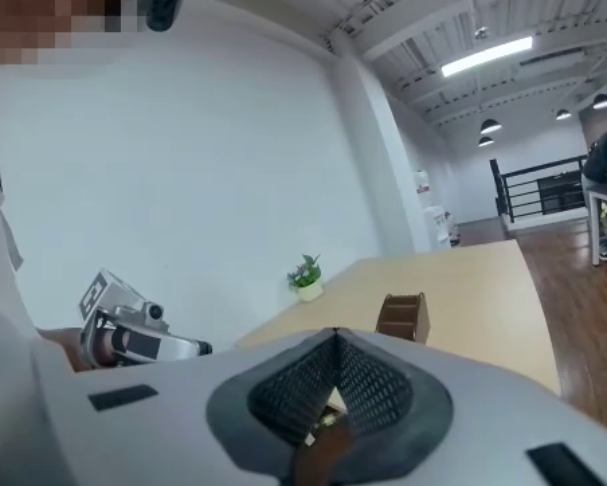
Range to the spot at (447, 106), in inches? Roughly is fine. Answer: 134in
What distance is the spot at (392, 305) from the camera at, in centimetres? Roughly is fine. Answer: 50cm
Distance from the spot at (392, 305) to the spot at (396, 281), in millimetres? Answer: 429mm
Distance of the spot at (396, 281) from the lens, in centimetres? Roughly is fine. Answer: 88cm
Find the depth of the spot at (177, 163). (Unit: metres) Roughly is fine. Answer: 0.77m
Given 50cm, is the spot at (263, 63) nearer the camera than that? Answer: No
